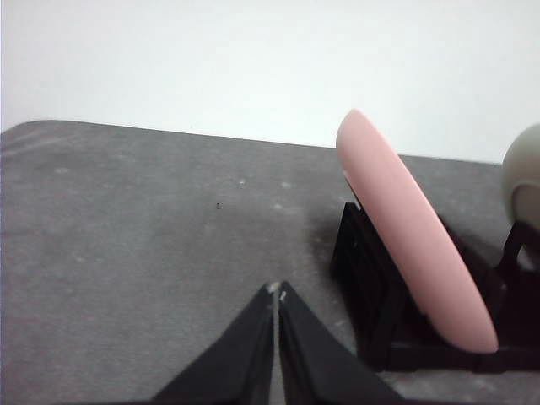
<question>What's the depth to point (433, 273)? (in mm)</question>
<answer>~208 mm.</answer>
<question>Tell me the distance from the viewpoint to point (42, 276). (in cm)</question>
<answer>~32.6 cm.</answer>
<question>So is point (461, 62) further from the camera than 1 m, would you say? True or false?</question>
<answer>False.</answer>
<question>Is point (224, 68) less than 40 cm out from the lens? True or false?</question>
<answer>False.</answer>
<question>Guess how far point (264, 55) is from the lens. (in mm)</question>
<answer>~665 mm.</answer>
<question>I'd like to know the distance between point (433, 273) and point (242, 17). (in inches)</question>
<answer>~22.3 in.</answer>
